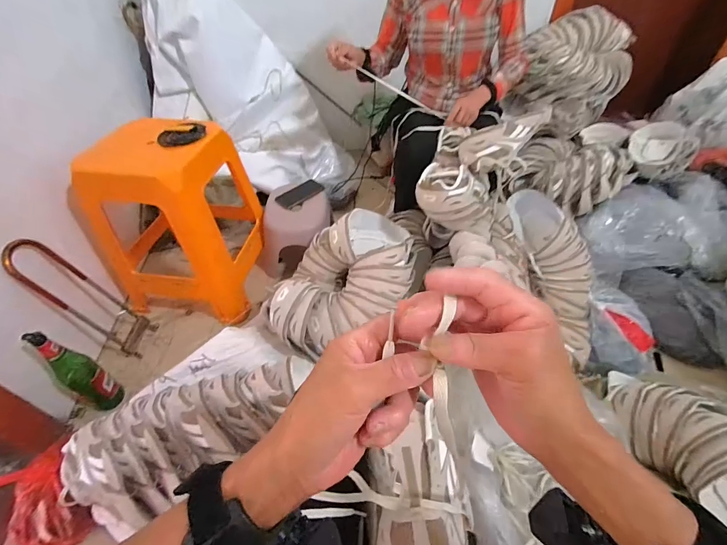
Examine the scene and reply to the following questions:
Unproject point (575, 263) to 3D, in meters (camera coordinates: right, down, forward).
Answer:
(0.553, -0.023, 0.918)

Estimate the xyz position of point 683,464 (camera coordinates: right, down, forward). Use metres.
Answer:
(0.567, 0.340, 0.622)

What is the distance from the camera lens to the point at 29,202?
2.846ft

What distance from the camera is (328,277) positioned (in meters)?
0.964

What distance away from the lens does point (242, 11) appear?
127.2cm

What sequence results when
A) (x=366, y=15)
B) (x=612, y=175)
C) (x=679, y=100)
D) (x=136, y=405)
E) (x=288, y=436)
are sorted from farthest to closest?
(x=679, y=100), (x=366, y=15), (x=612, y=175), (x=136, y=405), (x=288, y=436)

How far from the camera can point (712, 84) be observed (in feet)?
4.673

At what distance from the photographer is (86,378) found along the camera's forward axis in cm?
75.6

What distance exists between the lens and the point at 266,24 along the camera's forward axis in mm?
1390

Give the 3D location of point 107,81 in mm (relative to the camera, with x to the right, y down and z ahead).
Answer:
(-837, -624, 1147)

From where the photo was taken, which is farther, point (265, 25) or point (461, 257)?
point (265, 25)

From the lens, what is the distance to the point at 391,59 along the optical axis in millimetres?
1136

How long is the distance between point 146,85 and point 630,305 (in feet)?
5.795

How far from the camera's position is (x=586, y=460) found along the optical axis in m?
0.184

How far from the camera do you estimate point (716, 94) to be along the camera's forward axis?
142.0 cm

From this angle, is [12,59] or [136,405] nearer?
[136,405]

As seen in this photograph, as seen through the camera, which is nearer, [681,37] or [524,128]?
[524,128]

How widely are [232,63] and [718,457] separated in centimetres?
166.1

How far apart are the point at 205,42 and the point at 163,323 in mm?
941

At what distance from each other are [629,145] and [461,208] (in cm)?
81.1

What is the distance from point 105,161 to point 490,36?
3.459 ft

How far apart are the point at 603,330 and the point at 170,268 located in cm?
129.5

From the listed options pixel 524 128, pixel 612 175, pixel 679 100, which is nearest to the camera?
pixel 524 128
